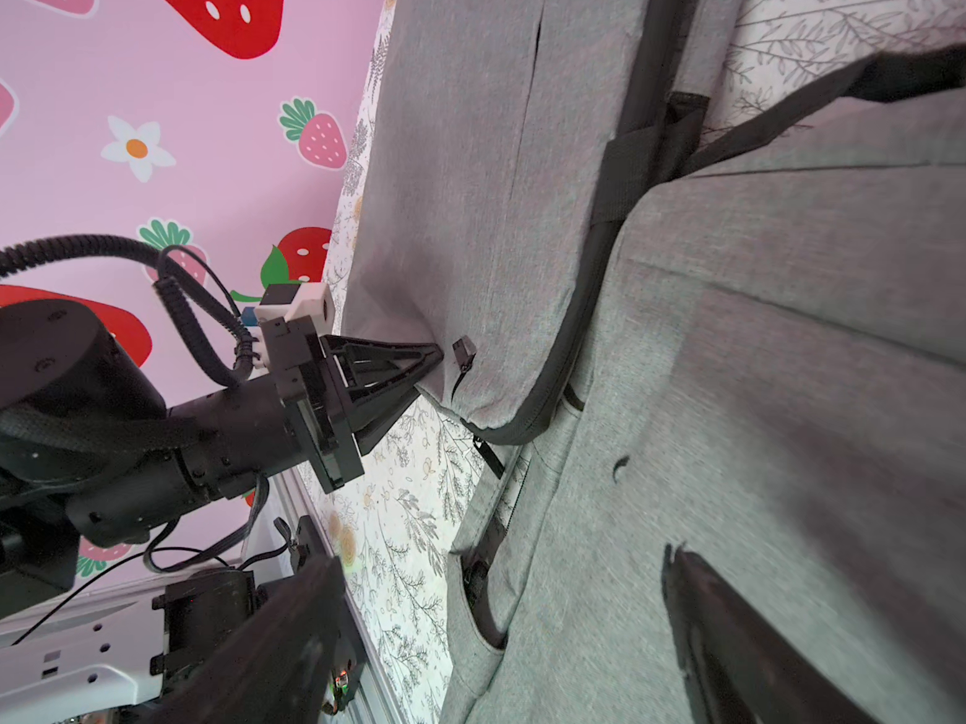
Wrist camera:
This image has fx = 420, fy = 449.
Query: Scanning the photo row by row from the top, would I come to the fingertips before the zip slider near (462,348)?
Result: No.
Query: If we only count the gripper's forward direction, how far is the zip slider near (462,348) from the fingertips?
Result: 16.5 centimeters.
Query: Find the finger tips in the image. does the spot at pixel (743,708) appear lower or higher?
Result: The spot at pixel (743,708) is lower in the image.
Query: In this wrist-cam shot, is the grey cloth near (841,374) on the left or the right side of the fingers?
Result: Right, that's it.
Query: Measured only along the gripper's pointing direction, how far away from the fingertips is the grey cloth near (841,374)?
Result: 2.9 centimeters forward.
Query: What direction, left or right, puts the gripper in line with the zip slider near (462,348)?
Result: Should be left.
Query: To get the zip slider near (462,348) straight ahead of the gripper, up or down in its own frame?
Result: Move the gripper down.
